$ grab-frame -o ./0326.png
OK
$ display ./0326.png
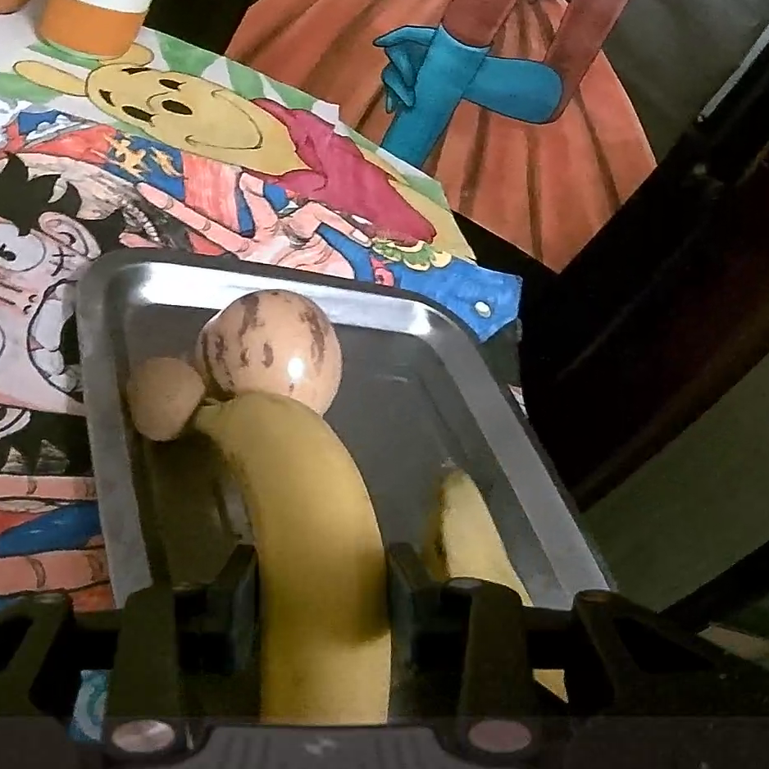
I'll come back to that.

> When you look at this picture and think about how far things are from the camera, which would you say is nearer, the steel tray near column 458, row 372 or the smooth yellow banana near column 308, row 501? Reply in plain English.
I'd say the smooth yellow banana.
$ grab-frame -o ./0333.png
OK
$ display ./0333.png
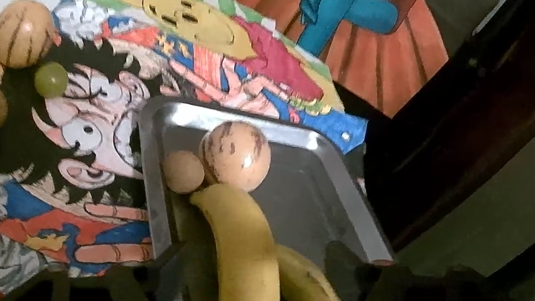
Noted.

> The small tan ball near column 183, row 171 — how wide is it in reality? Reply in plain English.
1.0 inches wide.
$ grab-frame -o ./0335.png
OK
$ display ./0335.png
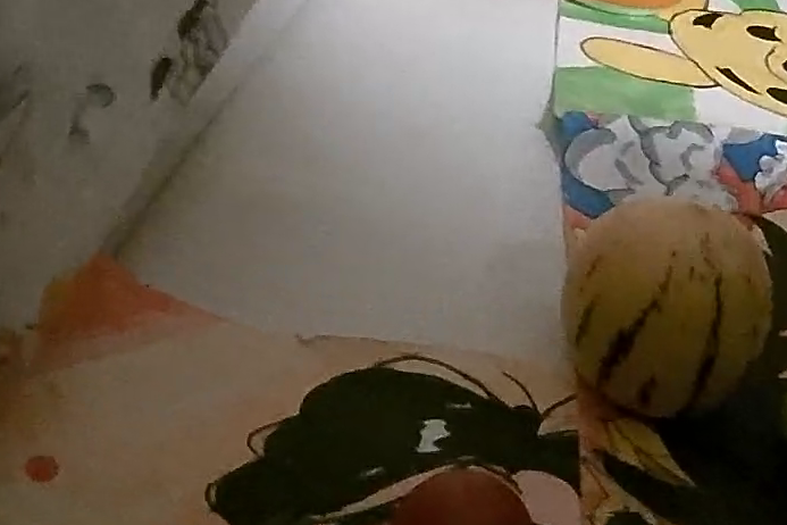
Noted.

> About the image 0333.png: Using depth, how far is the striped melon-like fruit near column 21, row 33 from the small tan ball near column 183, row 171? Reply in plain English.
Somewhere around 6.2 inches.
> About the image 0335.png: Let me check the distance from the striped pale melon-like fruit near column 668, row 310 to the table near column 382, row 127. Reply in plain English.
It's about 6.0 inches.
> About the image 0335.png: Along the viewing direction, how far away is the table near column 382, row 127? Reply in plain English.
The camera is 11.8 inches from the table near column 382, row 127.
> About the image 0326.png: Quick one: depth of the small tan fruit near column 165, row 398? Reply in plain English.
Roughly 7.5 inches from the viewpoint.
